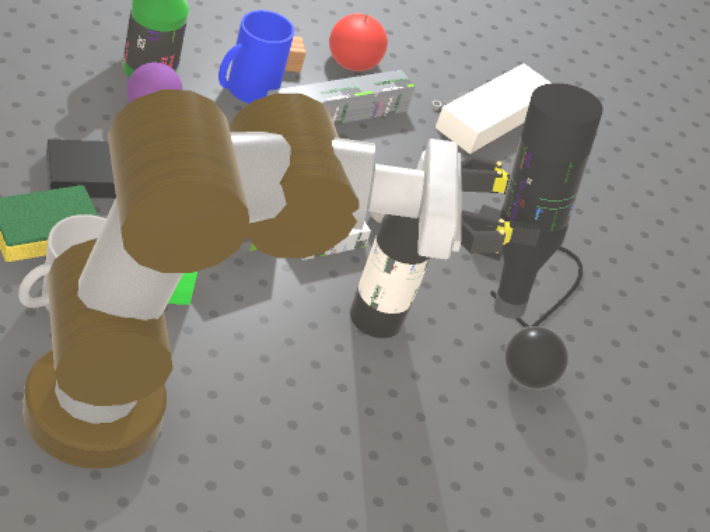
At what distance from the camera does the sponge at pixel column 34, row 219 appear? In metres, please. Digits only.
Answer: 1.35
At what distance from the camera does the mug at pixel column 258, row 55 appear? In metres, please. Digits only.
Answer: 1.56
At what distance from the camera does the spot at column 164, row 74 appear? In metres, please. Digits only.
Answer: 1.51
